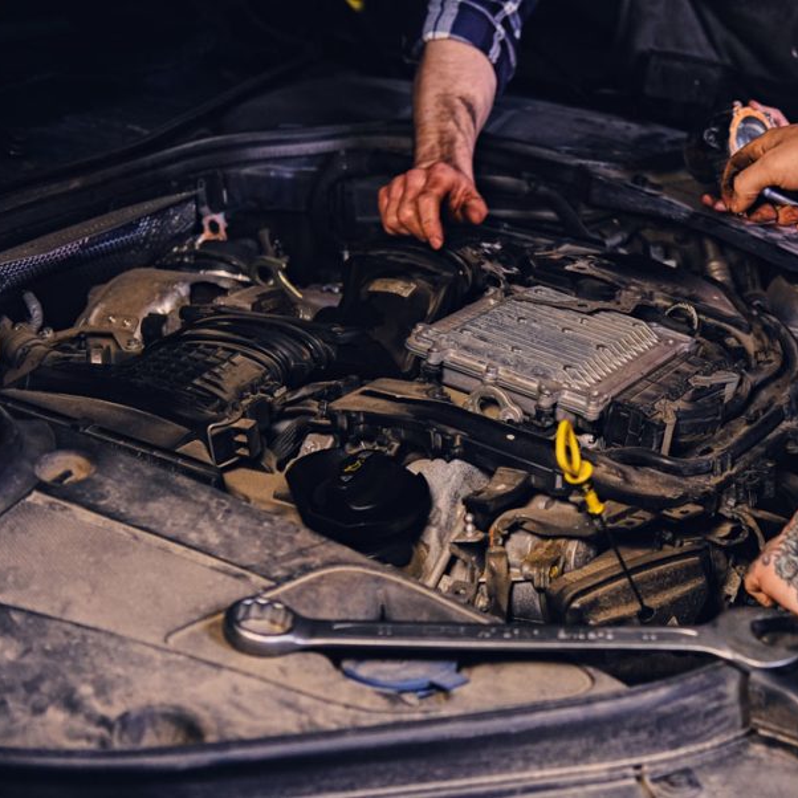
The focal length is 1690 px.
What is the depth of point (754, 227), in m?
1.503
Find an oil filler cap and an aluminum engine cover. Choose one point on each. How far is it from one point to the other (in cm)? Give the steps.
Oil filler cap: pixel (362, 501), depth ~ 114.8 cm
Aluminum engine cover: pixel (542, 351), depth ~ 126.2 cm
Difference in the image plane ~ 15.6 cm
Depth difference = 126.2 - 114.8 = 11.4 cm
Distance = sqrt(difference in the image plane**2 + depth difference**2) = sqrt(15.6**2 + 11.4**2) = 19.3 cm
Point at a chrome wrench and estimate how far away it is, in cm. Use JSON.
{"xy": [513, 638], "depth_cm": 100.6}
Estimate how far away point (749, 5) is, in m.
1.668
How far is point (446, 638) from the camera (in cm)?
100.0
